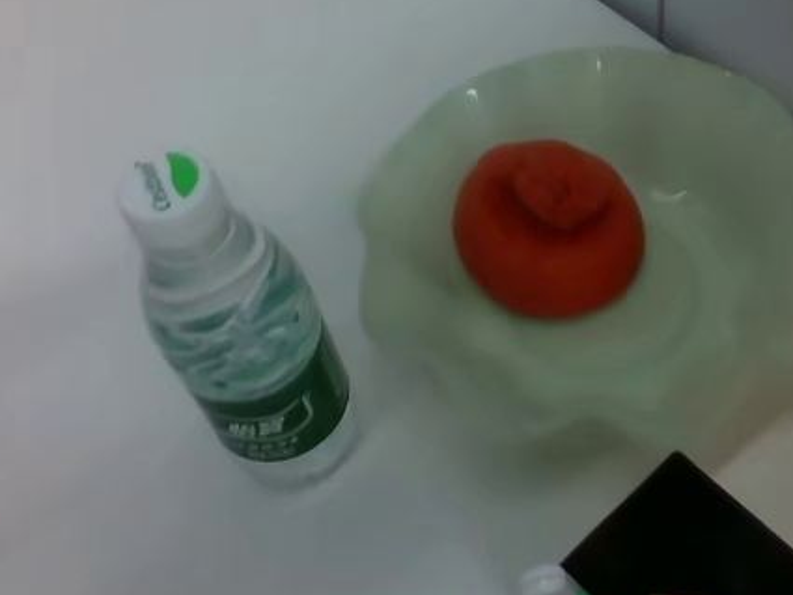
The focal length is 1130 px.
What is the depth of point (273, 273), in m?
0.409
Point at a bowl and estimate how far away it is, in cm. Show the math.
Position in the image: (751, 275)
Opposite edges: (581, 443), (625, 46)
Size in the image = √((625 − 581)² + (443 − 46)²) = 399 px
True size ≈ 19.8 cm
Distance from the camera = focal length × true size ÷ size in the image = 1130 × 19.8 ÷ 399 = 56.1 cm
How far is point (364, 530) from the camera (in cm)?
48.7
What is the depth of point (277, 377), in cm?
43.1
